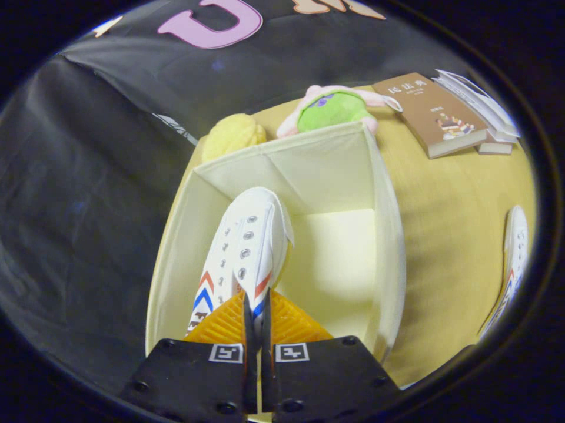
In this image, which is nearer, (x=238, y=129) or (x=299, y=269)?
(x=299, y=269)

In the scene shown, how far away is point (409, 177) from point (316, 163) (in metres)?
0.19

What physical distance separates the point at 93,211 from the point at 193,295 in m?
0.52

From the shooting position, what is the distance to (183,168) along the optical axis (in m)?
0.72

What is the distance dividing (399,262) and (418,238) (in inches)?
7.39

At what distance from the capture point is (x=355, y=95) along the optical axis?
0.25 meters

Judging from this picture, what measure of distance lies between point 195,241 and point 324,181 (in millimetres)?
161

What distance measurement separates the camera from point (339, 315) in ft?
0.67

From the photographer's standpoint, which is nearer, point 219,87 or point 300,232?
point 300,232

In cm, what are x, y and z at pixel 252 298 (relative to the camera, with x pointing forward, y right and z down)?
(11.3, -1.8, 6.5)

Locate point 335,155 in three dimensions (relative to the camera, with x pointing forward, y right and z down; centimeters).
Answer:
(16.2, 4.8, -5.7)

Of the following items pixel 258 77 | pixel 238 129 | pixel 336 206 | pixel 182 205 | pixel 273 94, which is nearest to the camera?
pixel 182 205

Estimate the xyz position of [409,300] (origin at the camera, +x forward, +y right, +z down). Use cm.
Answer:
(18.5, 17.2, 12.8)

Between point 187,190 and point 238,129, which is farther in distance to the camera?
point 238,129

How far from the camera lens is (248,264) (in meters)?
0.13

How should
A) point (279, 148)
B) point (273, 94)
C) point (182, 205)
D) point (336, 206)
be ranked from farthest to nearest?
1. point (273, 94)
2. point (336, 206)
3. point (182, 205)
4. point (279, 148)

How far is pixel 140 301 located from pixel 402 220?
753 mm

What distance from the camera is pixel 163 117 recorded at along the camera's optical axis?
0.60 metres

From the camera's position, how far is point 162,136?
2.048 feet

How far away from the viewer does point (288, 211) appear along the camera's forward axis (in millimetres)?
277

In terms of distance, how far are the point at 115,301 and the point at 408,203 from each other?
791 millimetres

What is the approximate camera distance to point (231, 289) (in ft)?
0.41

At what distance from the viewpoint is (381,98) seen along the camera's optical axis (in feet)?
0.88
